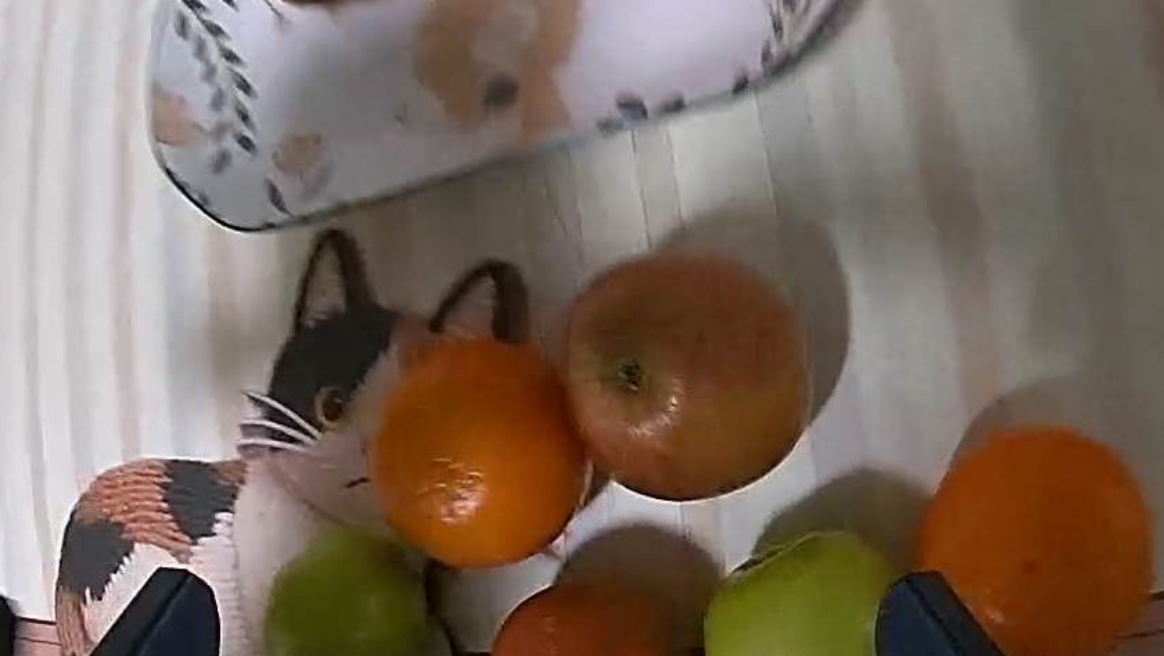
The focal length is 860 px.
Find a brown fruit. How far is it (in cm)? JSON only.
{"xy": [685, 358], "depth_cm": 19.3}
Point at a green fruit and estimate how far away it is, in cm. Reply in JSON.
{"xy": [793, 615], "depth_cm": 19.0}
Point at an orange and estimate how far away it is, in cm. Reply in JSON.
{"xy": [1038, 522], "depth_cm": 16.9}
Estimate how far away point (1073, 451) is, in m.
0.174
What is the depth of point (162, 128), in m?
0.309
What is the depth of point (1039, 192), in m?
0.213
